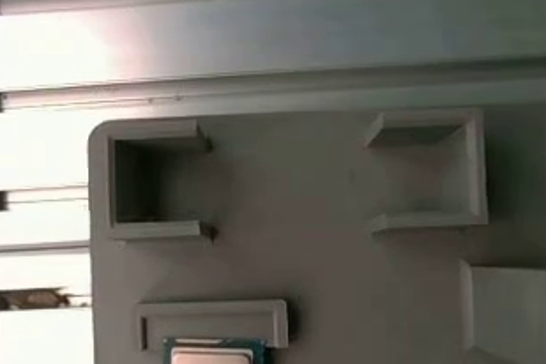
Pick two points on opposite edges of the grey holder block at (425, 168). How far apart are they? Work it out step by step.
Actual span ≈ 3.8 cm
Opposite edges: (422, 110), (429, 226)
Span in pixels = √((429 - 422)² + (226 - 110)²) = 116 px
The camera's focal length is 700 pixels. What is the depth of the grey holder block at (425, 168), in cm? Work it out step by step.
Depth = focal length · actual span / span in pixels = 700 · 3.8 / 116 = 22.9 cm
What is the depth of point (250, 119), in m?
0.268
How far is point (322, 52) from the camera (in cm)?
27.5
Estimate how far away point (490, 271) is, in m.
0.238
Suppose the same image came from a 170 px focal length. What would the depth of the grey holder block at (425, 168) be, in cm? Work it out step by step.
Depth = focal length · actual span / span in pixels = 170 · 3.8 / 116 = 5.6 cm
